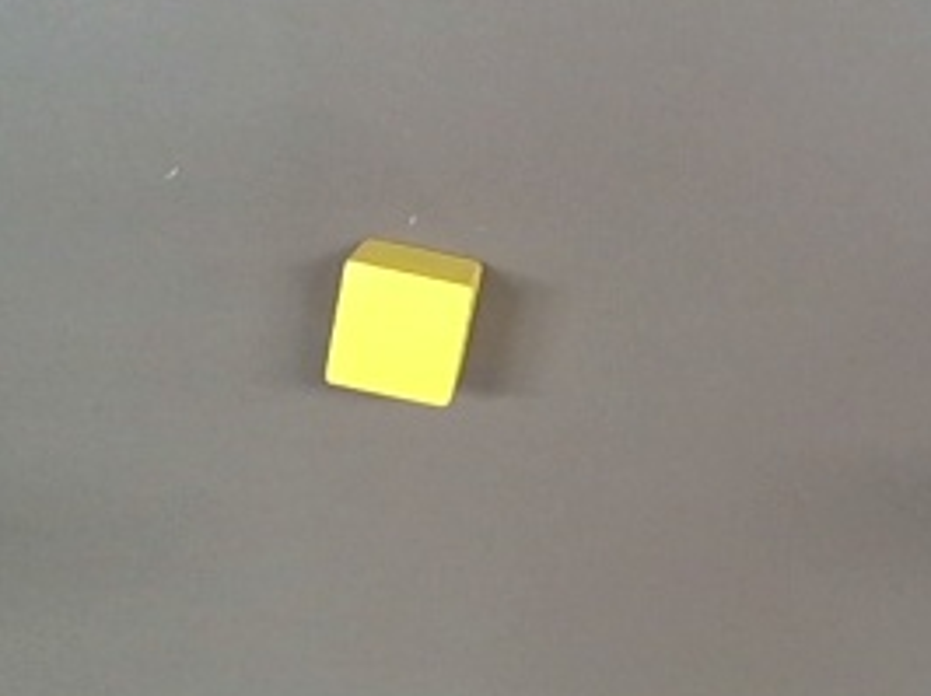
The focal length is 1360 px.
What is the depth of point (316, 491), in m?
0.585
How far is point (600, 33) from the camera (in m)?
0.539
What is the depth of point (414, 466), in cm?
58.2
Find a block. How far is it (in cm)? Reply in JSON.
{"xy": [400, 327], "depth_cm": 51.6}
